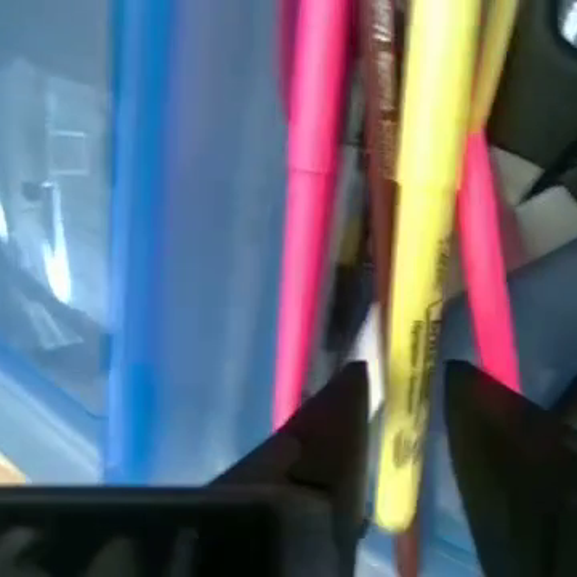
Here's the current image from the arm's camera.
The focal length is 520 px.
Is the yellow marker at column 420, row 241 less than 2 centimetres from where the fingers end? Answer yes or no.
no
